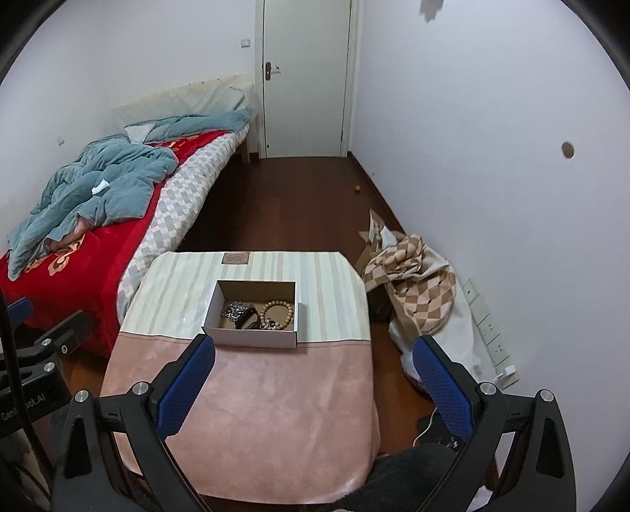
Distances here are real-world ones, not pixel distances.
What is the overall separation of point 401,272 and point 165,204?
0.96m

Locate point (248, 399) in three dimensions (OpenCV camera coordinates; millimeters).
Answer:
(-120, 243, 389)

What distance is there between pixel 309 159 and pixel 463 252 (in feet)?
6.43

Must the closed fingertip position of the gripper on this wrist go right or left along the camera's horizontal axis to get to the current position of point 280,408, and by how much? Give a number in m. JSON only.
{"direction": "left", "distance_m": 0.059}

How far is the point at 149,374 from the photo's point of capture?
1.287 feet

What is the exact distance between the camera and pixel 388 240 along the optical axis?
1.10m

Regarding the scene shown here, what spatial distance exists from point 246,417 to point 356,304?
0.34 meters

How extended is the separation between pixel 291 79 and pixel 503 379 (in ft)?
8.52

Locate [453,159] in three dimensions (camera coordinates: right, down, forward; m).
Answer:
(0.585, -0.453, 0.823)

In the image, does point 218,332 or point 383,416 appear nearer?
point 218,332

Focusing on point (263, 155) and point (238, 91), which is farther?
point (263, 155)

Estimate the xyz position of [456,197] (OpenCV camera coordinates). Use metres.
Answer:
(0.593, -0.289, 0.848)

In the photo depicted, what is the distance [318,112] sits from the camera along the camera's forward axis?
2044 millimetres

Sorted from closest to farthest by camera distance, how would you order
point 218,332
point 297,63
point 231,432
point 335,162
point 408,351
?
point 231,432
point 218,332
point 408,351
point 297,63
point 335,162

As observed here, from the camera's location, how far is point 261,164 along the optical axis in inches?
88.87

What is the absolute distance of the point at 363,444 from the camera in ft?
1.11

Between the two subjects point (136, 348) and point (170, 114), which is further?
point (170, 114)

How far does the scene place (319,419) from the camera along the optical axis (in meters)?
0.37

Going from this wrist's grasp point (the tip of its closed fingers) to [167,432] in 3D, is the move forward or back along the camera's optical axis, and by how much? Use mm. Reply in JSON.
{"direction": "back", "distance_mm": 70}

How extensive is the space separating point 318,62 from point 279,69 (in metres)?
0.37

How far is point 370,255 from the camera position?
1023 mm

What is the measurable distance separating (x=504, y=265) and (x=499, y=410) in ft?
2.64

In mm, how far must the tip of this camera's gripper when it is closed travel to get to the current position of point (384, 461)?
359

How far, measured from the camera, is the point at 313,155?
2.40 metres

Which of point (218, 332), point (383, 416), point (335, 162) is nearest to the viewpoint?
point (218, 332)

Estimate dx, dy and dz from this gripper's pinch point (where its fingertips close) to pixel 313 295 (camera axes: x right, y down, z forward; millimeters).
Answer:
(-1, 27, 440)

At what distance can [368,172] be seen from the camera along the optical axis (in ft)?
6.33
